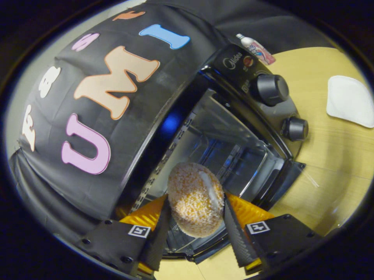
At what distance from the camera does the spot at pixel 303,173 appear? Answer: approximately 0.121 meters
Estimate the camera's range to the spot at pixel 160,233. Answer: approximately 0.066 meters
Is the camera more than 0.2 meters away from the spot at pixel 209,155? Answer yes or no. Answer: yes
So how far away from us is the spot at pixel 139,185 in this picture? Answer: approximately 0.084 meters
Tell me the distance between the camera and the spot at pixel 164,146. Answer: approximately 0.084 meters
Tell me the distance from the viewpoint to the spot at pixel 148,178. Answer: approximately 0.085 meters
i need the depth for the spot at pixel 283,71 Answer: approximately 0.269 meters
